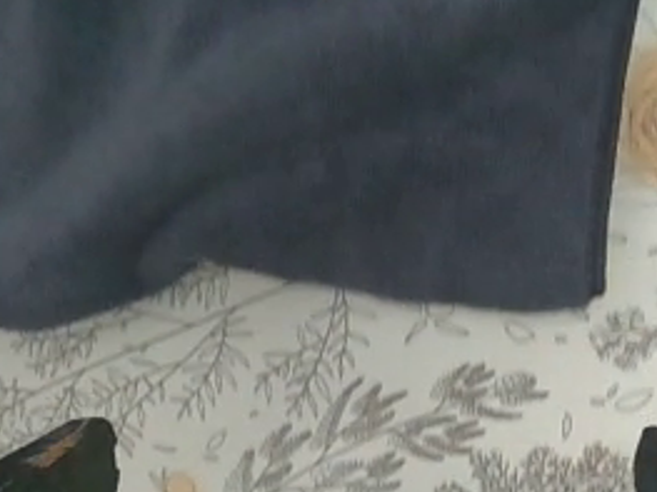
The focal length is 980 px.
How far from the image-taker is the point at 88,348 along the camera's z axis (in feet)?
1.05

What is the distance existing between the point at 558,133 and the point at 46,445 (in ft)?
0.56

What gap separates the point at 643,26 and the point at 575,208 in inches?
2.04

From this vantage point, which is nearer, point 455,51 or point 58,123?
point 455,51

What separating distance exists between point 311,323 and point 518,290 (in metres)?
0.07

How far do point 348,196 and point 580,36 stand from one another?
0.07 m

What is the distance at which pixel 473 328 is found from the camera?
28.6 centimetres

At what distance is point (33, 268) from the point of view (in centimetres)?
29.2

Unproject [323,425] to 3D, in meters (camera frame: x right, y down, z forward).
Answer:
(-0.001, 0.056, 0.303)

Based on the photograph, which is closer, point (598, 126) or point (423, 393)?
point (598, 126)

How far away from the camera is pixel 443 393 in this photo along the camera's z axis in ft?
0.96

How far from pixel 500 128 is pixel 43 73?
134 mm

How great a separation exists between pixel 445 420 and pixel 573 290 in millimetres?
60

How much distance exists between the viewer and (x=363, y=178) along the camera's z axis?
27.4 centimetres

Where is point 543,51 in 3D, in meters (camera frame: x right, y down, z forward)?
(0.056, -0.051, 0.258)

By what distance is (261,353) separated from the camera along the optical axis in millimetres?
304

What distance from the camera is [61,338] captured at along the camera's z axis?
32.1 centimetres

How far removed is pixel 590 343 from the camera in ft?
0.91

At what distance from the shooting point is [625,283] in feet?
0.90

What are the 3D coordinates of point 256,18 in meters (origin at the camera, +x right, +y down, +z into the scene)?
(-0.019, -0.061, 0.274)

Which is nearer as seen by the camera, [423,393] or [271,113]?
[271,113]
